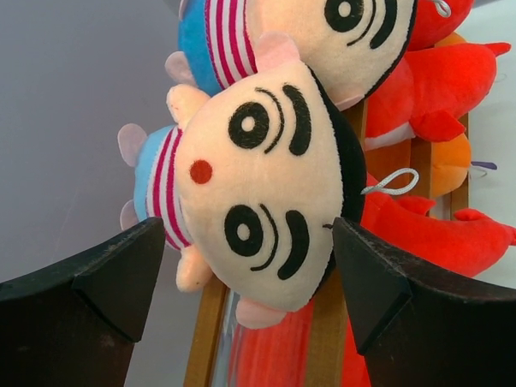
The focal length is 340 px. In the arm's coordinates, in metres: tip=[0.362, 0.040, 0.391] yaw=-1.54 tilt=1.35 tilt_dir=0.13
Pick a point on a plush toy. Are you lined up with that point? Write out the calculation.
Plush toy: pixel (247, 183)
Going straight down, the gripper lands at: (247, 222)
Error right in the picture ≈ 0.004 m
Error up in the picture ≈ 0.014 m
Picture right, in the arm's axes = (cos(yaw), sin(yaw)) = (cos(-1.54), sin(-1.54)) = (0.031, -1.000)
Picture up, in the arm's axes = (-sin(yaw), cos(yaw)) = (1.000, 0.031)
Move = error right * picture right + error up * picture up = 0.004 * (0.031, -1.000) + 0.014 * (1.000, 0.031) = (0.014, -0.004) m
Target = tip + move = (0.362, 0.040) + (0.014, -0.004) = (0.376, 0.036) m
Length of the move = sqrt(0.014^2 + (-0.004)^2) = 0.015 m
Lined up (within 0.02 m)? 0.015 < 0.02, so yes
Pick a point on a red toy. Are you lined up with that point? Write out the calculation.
Red toy: pixel (432, 27)
Going straight down, the gripper lands at: (247, 222)
Error right in the picture ≈ 0.122 m
Error up in the picture ≈ 0.238 m
Picture right, in the arm's axes = (cos(yaw), sin(yaw)) = (cos(-1.54), sin(-1.54)) = (0.031, -1.000)
Picture up, in the arm's axes = (-sin(yaw), cos(yaw)) = (1.000, 0.031)
Move = error right * picture right + error up * picture up = 0.122 * (0.031, -1.000) + 0.238 * (1.000, 0.031) = (0.242, -0.115) m
Target = tip + move = (0.362, 0.040) + (0.242, -0.115) = (0.604, -0.075) m
Length of the move = sqrt(0.242^2 + (-0.115)^2) = 0.268 m
Lined up (within 0.02 m)? 0.268 >= 0.02, so no
